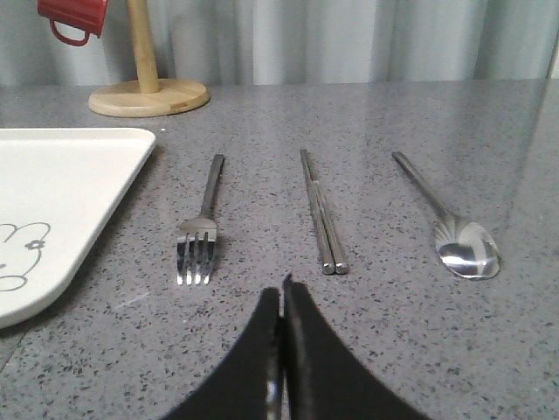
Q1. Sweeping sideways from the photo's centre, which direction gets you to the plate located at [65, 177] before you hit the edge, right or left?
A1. left

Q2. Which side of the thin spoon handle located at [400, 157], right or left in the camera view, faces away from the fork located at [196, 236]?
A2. right

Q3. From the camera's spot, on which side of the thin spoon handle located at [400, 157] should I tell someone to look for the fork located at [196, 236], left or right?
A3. left

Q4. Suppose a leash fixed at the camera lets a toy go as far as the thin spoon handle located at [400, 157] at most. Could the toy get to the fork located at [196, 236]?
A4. yes

